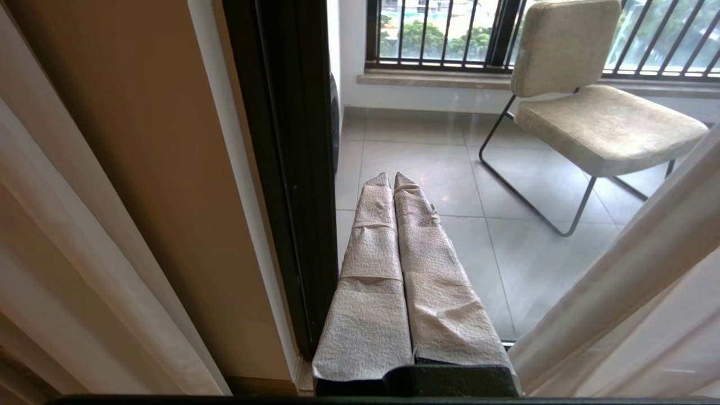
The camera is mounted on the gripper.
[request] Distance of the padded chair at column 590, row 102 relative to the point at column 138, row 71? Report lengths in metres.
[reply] 1.73 m
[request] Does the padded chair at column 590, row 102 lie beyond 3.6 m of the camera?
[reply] no
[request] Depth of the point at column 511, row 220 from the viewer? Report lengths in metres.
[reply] 1.58 m
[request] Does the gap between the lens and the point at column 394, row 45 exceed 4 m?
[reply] no
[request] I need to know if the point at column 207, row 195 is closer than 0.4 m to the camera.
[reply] no
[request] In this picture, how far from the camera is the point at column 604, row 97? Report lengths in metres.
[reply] 1.60 m
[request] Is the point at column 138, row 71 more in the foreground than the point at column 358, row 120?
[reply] yes
